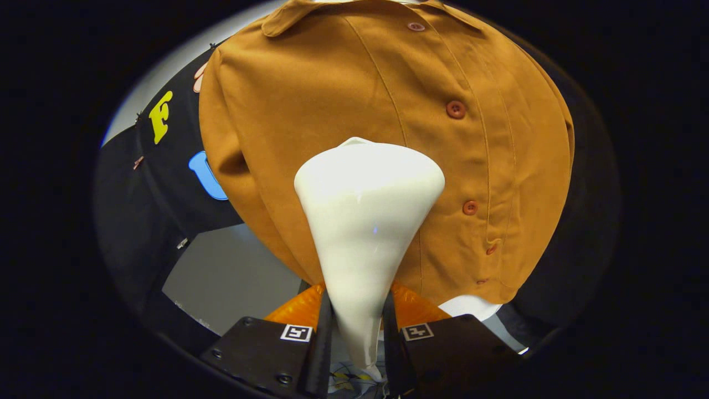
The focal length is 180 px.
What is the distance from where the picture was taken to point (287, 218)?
14.4cm

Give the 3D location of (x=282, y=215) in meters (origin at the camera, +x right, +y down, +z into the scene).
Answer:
(-0.064, 0.008, 0.142)

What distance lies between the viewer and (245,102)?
96 millimetres

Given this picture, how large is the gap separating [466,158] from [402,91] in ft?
0.254

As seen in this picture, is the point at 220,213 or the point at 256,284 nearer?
the point at 256,284

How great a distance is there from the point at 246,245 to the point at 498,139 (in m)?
0.426

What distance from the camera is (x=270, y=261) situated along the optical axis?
0.832ft

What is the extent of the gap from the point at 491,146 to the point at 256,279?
13.76 inches

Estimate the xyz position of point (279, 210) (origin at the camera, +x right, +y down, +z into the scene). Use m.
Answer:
(-0.065, 0.004, 0.140)

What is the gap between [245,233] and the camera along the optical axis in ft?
1.115

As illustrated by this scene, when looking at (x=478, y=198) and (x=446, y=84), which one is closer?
(x=446, y=84)

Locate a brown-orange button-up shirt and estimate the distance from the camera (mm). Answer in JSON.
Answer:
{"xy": [332, 100], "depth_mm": 101}

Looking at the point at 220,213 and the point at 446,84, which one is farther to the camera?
the point at 220,213

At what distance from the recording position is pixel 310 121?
0.356 ft

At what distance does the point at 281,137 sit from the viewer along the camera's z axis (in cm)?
11.3

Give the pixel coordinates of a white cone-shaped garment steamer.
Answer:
[365,221]

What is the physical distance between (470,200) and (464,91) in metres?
0.108

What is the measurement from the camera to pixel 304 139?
11.4cm

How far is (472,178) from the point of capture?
0.130m
